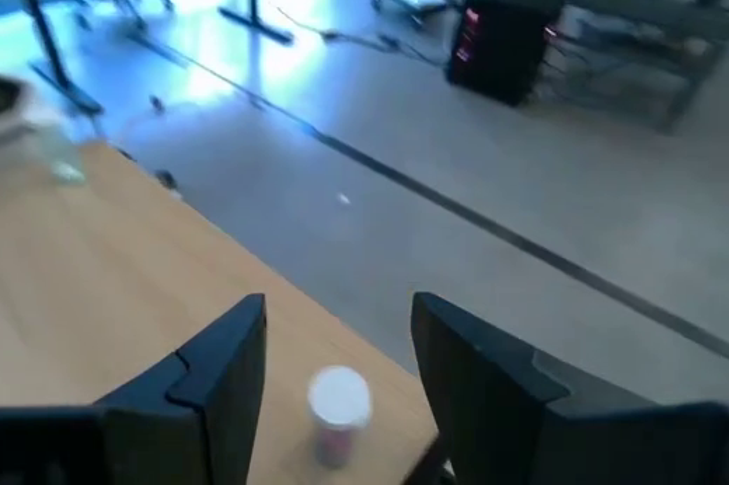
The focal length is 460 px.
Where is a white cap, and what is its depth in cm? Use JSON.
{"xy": [339, 398], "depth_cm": 19.5}
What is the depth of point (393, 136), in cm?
220.0
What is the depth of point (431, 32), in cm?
307.0
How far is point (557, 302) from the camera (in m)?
1.515
